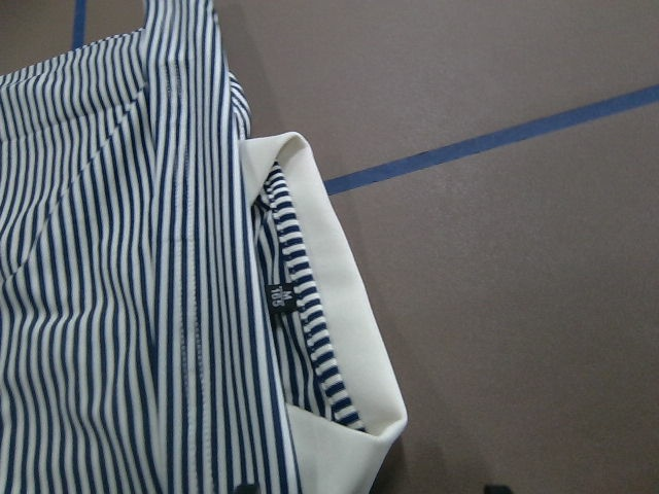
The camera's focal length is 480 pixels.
Q: Which one's nearer, the spot at pixel [418, 49] or the spot at pixel [521, 331]?
A: spot at pixel [521, 331]
Q: Distance of the spot at pixel [99, 50] from the lens? [mm] Leave out the unit.
A: 311
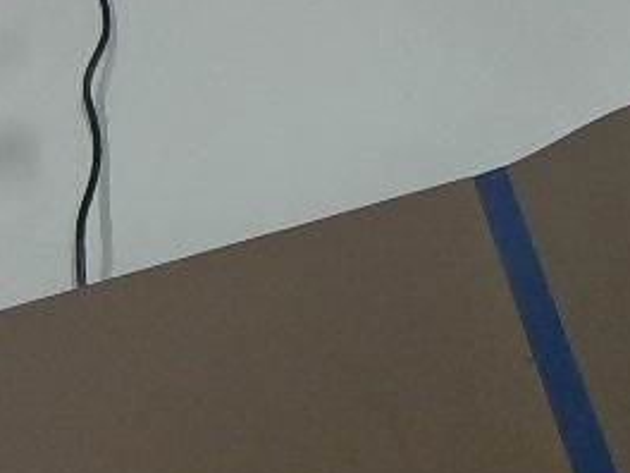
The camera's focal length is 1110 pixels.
Q: Distance of the spot at pixel [569, 419] from the lens? [mm] Leave out the unit.
A: 280
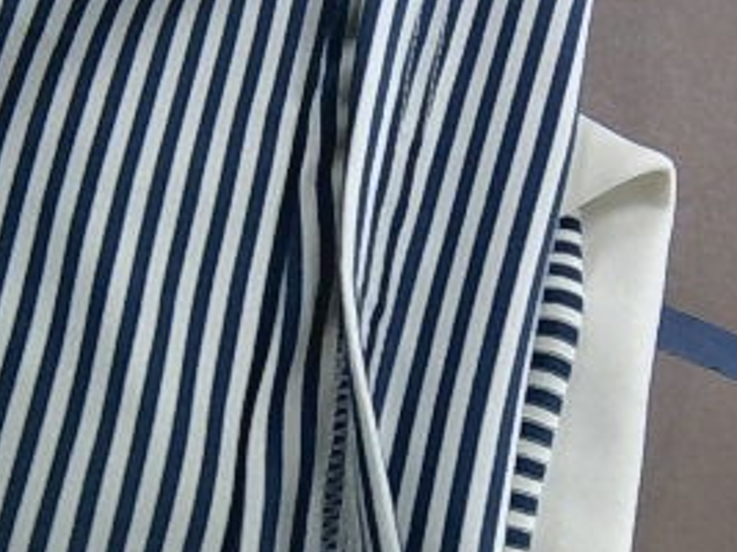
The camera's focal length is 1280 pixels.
Q: Distance of the spot at pixel [161, 67] from the lens? [mm] Leave out the unit.
A: 246
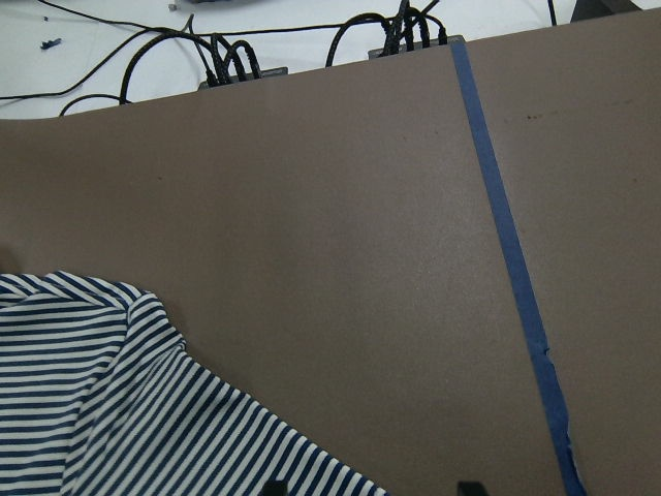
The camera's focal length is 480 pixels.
Q: Distance of the spot at pixel [238, 251] from the lens? [mm] Leave out the unit.
A: 291
